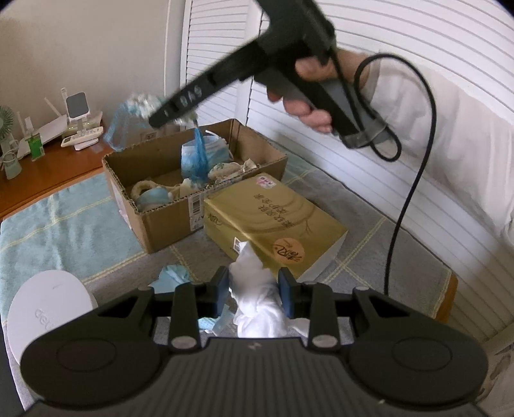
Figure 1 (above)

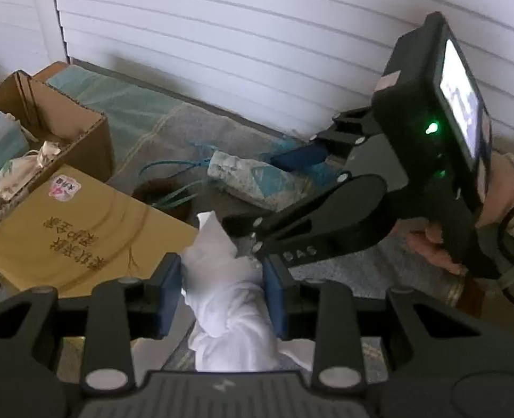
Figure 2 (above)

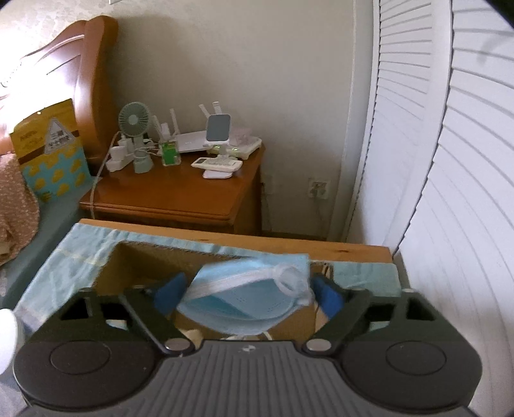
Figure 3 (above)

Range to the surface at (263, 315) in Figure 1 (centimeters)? 11.9 cm from the camera.
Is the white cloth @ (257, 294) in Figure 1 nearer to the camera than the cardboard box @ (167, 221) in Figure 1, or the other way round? That would be the white cloth.
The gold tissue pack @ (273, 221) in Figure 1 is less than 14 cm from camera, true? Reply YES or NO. NO.
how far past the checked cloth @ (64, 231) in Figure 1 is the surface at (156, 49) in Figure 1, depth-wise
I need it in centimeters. It's 42.7 cm deeper.
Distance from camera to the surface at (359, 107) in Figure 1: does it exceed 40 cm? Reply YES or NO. NO.
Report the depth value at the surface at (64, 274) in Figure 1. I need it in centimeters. About 14.8 cm.
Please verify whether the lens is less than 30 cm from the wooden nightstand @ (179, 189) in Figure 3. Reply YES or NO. NO.
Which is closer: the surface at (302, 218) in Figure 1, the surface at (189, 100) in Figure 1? The surface at (189, 100) in Figure 1 is the nearer one.
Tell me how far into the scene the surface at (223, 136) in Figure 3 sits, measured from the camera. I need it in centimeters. It's roughly 57.2 cm from the lens.
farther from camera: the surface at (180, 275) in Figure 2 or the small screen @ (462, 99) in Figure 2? The small screen @ (462, 99) in Figure 2 is deeper.
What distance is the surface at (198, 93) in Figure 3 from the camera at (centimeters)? Estimated at 71.1 cm.
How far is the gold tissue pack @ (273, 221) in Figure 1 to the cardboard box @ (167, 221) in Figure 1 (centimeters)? Around 11.0 cm.
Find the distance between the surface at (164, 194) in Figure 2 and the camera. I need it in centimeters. Its depth is about 30.6 cm.
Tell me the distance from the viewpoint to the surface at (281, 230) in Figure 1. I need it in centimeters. Around 22.9 cm.
